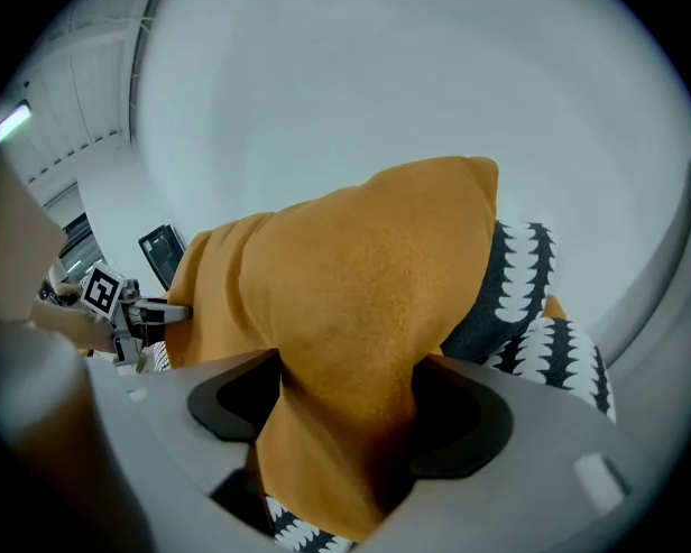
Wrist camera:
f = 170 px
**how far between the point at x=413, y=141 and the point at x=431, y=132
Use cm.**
3.4 cm

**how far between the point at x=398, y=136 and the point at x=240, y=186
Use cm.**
49.3 cm

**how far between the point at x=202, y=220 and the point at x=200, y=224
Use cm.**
7.4 cm

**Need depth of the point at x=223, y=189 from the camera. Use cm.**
50.8 cm

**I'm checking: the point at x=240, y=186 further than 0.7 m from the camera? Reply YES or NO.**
NO

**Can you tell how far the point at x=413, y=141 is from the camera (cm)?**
22.8 cm

